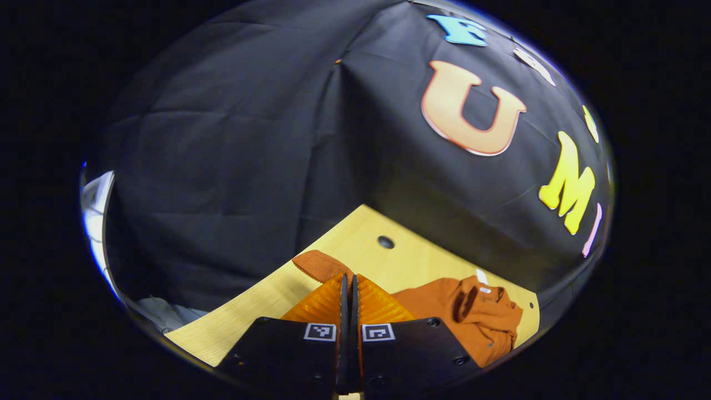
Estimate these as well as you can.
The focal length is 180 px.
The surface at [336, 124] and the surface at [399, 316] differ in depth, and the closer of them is the surface at [399, 316].
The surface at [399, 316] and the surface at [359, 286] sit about 5 cm from each other.
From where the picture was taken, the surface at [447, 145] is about 37 cm away.
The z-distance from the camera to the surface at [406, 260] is 42 cm.
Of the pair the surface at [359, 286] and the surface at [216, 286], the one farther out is the surface at [216, 286].
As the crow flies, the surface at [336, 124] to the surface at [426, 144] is 26 cm.
